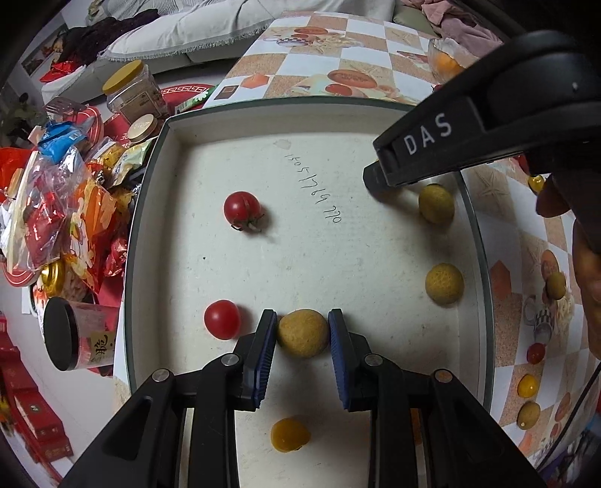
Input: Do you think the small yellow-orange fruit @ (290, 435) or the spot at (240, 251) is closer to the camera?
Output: The small yellow-orange fruit @ (290, 435)
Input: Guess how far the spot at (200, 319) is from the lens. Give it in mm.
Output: 130 mm
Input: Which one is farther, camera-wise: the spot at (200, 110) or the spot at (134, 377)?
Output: The spot at (200, 110)
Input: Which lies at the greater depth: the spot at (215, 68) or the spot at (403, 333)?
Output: The spot at (215, 68)
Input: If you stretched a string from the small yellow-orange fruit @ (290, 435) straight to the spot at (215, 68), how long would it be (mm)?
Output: 1582 mm
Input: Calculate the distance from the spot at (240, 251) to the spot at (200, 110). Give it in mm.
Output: 112 mm
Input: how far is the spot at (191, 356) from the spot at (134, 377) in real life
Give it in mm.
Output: 41 mm
